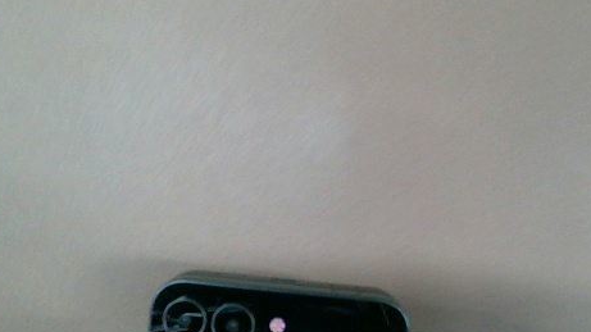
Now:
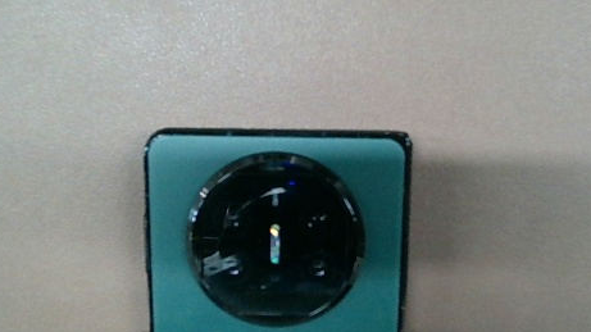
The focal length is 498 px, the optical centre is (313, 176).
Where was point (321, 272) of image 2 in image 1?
out of view
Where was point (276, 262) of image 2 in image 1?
out of view
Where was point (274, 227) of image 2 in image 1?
out of view
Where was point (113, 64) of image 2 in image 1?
out of view
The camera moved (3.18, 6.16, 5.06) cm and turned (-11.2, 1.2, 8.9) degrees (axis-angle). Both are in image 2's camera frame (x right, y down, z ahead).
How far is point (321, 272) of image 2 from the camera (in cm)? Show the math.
In image 1: out of view, so can't triangulate
Depth ≈ 13.2 cm
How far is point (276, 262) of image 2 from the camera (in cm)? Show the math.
In image 1: out of view, so can't triangulate
Depth ≈ 13.1 cm
